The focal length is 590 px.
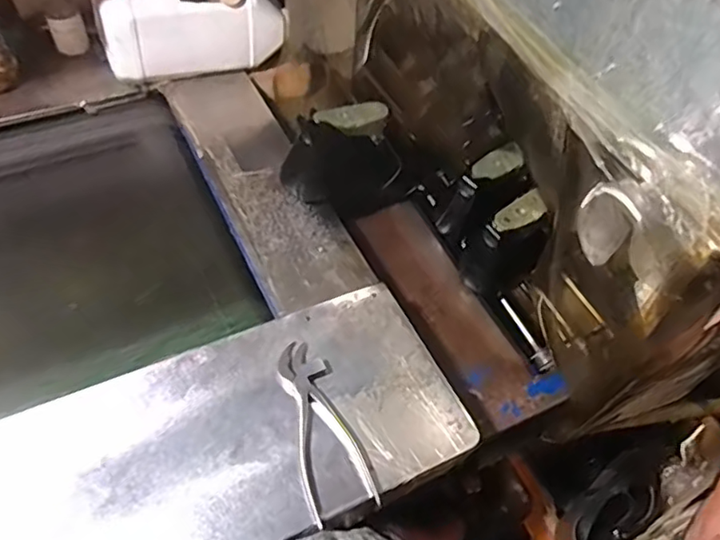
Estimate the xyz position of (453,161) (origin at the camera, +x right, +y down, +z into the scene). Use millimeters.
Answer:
(144, -166, 915)

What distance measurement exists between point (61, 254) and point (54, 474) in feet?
0.97

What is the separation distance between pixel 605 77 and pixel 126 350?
54.6cm

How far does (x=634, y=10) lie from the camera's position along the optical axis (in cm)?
41.0

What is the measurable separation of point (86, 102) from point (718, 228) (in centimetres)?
85.3

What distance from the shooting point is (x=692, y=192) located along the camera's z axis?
16.58 inches

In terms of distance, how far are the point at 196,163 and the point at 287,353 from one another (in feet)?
1.11

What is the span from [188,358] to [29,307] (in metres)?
0.23

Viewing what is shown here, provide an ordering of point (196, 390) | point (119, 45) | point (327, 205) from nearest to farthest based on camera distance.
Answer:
point (196, 390)
point (327, 205)
point (119, 45)

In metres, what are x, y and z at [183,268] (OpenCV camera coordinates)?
(-0.215, -0.002, 0.729)

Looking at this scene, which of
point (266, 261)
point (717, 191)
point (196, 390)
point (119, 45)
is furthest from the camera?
point (119, 45)

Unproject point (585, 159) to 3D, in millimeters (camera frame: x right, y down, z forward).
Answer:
(198, -97, 520)

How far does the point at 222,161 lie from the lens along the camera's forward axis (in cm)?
82.1

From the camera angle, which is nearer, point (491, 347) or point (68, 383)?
point (68, 383)

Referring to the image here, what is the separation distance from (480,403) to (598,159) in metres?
0.33

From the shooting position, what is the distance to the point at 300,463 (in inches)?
22.51

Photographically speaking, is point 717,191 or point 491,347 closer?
point 717,191

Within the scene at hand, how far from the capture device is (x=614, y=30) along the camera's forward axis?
43.2 centimetres

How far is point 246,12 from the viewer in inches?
36.04

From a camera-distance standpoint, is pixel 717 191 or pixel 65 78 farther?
pixel 65 78

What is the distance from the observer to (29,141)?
0.86 meters

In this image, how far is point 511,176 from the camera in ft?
2.65

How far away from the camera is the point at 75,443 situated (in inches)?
22.52
